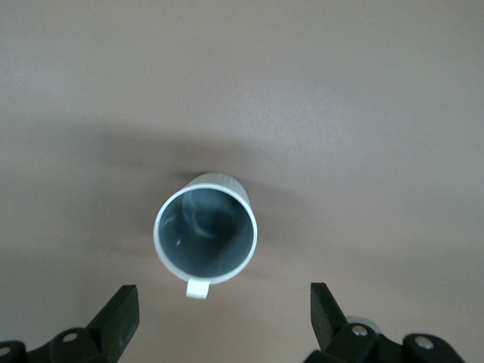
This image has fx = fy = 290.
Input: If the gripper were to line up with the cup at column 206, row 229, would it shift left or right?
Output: Looks like left.
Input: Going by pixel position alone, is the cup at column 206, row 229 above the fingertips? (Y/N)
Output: Y.
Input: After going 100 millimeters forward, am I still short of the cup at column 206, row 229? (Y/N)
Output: Y
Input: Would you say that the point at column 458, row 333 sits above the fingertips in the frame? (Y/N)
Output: N.
